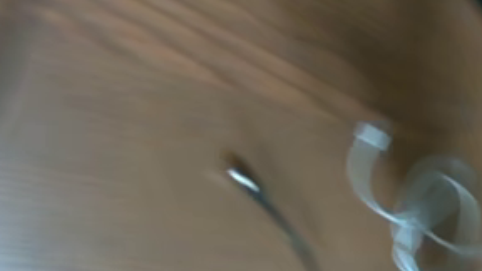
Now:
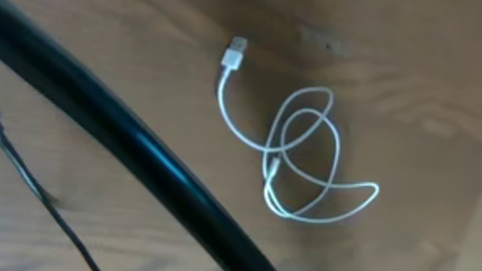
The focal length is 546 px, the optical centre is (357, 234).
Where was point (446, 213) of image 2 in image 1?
out of view
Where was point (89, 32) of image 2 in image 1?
[253, 120]
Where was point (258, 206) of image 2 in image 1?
out of view
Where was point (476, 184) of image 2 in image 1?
out of view
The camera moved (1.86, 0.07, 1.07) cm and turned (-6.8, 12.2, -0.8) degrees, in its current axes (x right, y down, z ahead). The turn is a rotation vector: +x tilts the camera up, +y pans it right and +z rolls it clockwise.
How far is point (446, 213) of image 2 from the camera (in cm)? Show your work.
In image 1: out of view, so can't triangulate
Estimated depth: about 87.6 cm
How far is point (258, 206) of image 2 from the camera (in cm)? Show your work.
In image 1: out of view, so can't triangulate
Estimated depth: about 53.6 cm
